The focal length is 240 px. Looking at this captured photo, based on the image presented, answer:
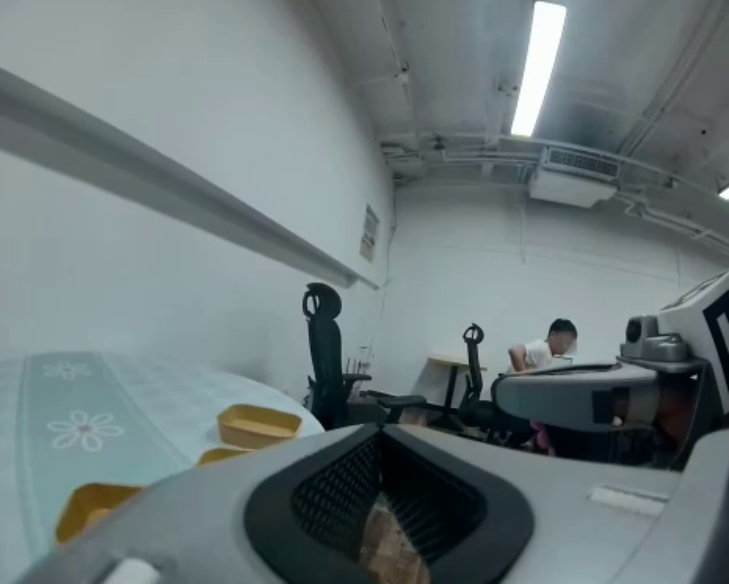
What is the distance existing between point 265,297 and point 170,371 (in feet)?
2.708

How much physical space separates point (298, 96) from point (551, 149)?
7.915 ft

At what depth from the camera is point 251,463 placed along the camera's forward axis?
6.2cm

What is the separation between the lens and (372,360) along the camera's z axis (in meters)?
3.008

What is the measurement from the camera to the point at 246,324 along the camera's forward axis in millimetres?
1324

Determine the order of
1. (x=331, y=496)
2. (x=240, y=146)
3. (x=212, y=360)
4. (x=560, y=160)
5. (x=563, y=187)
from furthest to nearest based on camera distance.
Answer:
(x=563, y=187) > (x=560, y=160) > (x=212, y=360) > (x=240, y=146) > (x=331, y=496)

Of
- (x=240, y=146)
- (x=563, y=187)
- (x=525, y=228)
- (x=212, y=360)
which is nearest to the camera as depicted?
(x=240, y=146)

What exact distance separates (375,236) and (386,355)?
1.502 m

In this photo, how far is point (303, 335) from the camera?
73.25 inches

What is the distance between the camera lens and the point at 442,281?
293.9 cm

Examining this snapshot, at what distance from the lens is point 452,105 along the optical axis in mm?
1985

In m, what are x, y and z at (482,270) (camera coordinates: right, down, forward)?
(1.492, -0.287, 2.811)

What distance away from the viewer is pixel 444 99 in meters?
1.935

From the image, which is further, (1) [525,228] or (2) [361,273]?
(1) [525,228]

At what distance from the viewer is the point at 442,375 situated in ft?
8.817

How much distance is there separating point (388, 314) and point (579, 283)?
2.563 m

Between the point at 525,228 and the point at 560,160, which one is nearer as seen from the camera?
the point at 560,160

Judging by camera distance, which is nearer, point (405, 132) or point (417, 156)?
point (405, 132)

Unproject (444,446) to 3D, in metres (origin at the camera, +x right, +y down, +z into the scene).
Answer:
(0.029, 0.056, 0.073)

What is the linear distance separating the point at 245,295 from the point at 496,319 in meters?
2.677

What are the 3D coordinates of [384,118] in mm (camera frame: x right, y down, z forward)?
(199, -1909, 2302)

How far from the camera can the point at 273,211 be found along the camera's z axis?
49.06 inches

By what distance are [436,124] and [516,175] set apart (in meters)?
1.400
